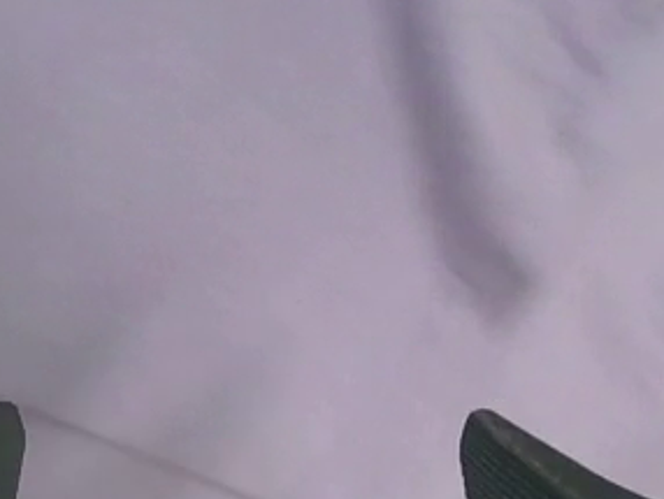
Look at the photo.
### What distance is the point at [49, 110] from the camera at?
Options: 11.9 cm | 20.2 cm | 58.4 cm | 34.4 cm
20.2 cm

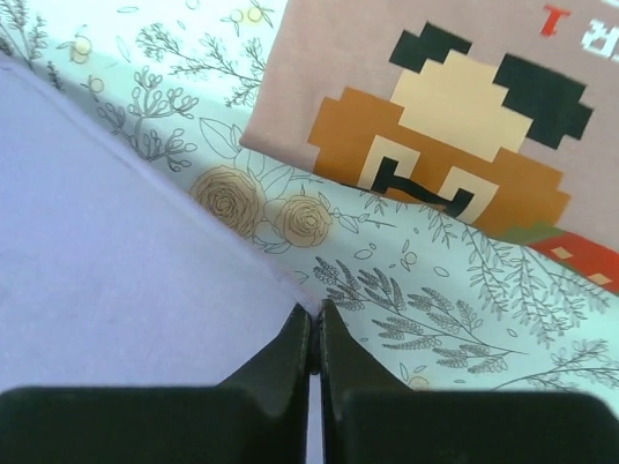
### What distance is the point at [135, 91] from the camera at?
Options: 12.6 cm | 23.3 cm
23.3 cm

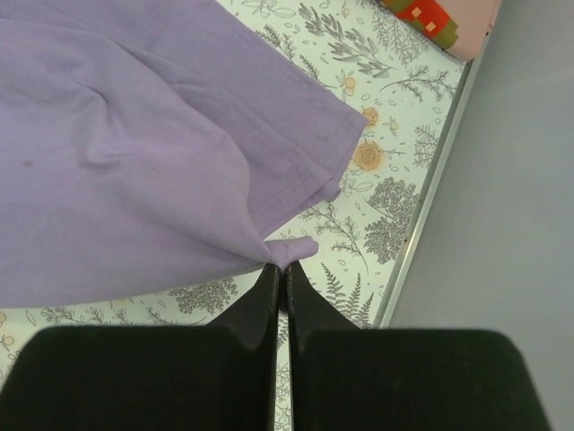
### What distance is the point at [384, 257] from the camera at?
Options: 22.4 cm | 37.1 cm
37.1 cm

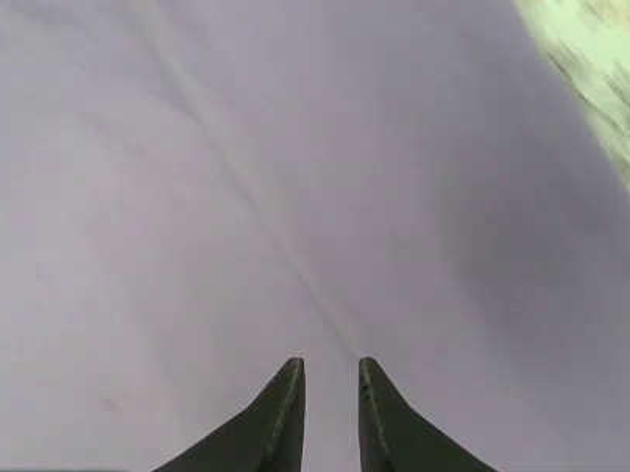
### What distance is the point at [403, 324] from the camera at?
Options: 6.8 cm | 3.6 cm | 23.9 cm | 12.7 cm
23.9 cm

